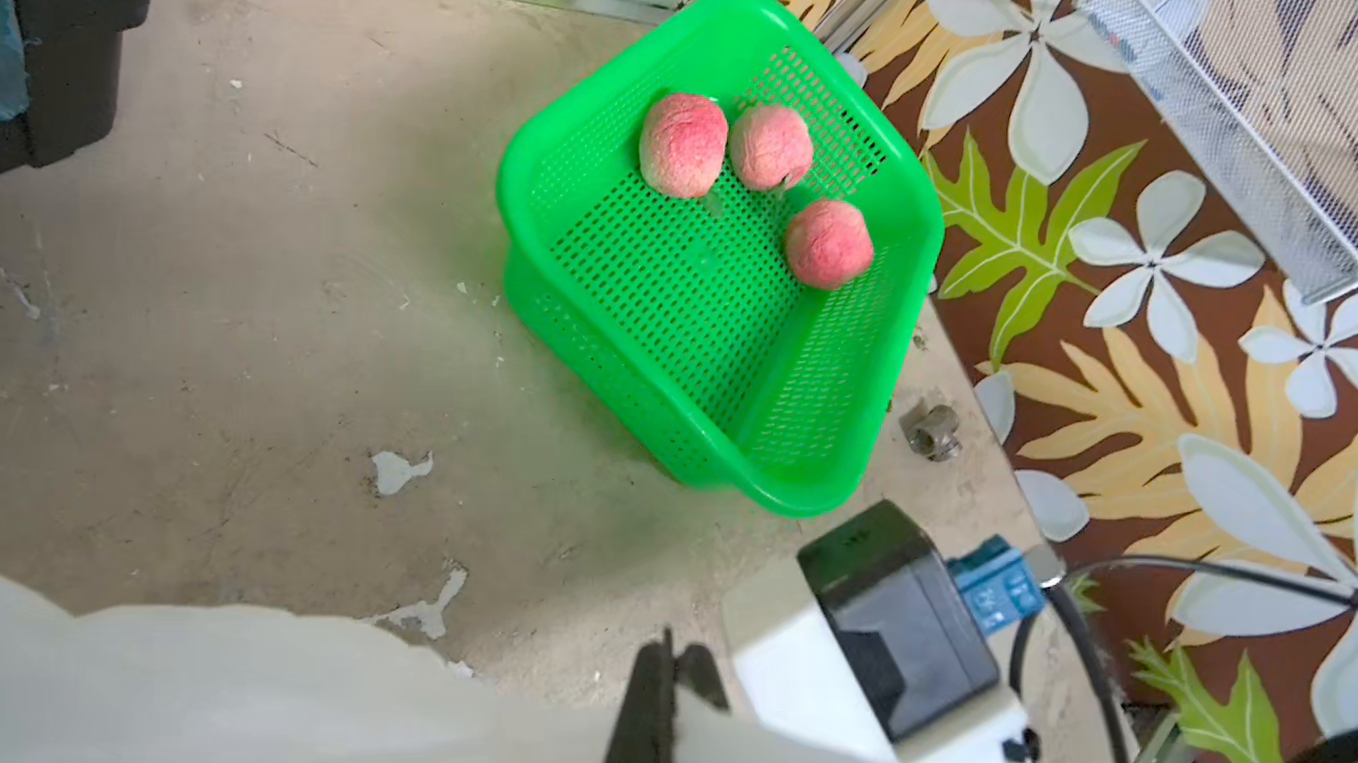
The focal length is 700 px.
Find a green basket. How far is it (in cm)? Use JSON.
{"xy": [746, 370], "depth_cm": 52.1}
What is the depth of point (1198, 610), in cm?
62.0
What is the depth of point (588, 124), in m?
0.427
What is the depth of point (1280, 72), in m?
0.548
